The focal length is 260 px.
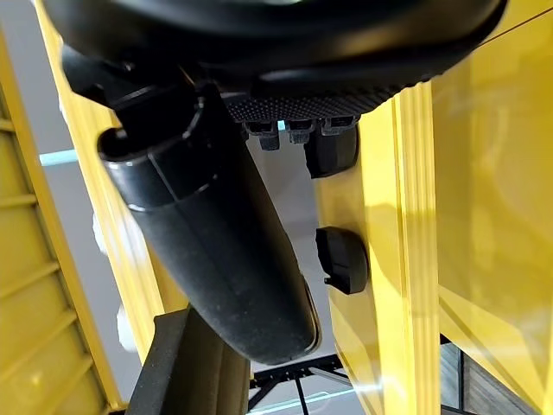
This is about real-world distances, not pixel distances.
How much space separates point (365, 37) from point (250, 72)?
0.022 metres

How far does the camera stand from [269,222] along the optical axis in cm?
6.4

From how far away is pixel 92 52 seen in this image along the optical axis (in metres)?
0.044

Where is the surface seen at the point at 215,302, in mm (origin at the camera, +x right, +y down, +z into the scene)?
(-15, 22, 66)

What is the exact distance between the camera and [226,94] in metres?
0.059

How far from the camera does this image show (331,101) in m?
0.065

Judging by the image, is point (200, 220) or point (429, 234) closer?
point (200, 220)

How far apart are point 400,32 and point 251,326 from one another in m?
0.074

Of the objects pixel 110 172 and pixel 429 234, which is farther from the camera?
pixel 429 234

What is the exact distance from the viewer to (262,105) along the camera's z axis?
0.066 m

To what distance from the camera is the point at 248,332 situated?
74 millimetres

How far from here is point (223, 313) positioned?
68 millimetres

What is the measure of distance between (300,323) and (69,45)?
0.270ft

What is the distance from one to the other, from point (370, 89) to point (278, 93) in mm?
21

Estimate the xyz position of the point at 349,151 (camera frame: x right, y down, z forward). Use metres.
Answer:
(0.132, -0.113, 0.457)

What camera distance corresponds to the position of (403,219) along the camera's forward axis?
0.345 m

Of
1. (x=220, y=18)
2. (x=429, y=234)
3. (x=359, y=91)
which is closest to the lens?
(x=220, y=18)

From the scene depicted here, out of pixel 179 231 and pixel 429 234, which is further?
pixel 429 234

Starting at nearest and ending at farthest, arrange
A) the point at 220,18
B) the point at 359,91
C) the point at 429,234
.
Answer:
the point at 220,18 → the point at 359,91 → the point at 429,234

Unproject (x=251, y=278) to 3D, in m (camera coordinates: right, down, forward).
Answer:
(-0.006, 0.015, 0.064)

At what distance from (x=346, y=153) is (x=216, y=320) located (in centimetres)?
44.8

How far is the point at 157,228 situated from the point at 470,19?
7.1 centimetres

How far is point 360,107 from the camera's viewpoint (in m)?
0.071
